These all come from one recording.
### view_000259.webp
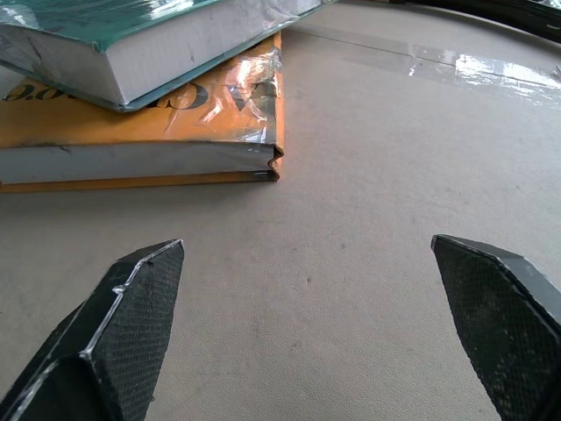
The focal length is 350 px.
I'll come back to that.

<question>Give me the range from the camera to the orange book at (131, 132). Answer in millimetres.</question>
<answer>169 mm</answer>
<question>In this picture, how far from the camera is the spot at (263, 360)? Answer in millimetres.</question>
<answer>118 mm</answer>
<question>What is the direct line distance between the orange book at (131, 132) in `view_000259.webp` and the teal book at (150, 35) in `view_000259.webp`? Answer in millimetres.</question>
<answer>49 mm</answer>
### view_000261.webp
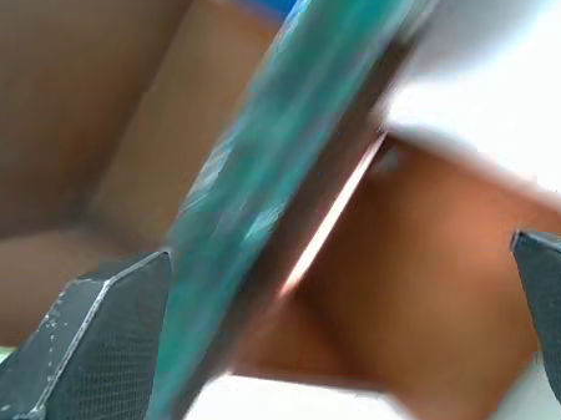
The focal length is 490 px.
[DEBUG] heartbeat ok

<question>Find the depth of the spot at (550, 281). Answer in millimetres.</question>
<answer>87 mm</answer>
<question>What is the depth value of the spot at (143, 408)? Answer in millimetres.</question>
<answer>84 mm</answer>
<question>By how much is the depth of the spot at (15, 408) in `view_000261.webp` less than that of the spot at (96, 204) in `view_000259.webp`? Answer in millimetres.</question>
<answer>116 mm</answer>
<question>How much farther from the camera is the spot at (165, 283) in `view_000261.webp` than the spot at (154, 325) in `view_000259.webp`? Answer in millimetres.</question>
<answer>22 mm</answer>
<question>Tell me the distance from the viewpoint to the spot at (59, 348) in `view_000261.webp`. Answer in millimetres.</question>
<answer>64 mm</answer>
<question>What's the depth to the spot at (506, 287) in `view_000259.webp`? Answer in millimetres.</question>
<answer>69 mm</answer>
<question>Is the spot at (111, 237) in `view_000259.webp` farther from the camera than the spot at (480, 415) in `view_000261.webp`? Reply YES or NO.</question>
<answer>NO</answer>
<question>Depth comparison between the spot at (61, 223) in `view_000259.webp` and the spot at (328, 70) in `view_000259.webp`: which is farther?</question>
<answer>The spot at (328, 70) in `view_000259.webp`</answer>
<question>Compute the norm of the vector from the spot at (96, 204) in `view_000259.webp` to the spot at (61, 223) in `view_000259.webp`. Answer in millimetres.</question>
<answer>19 mm</answer>
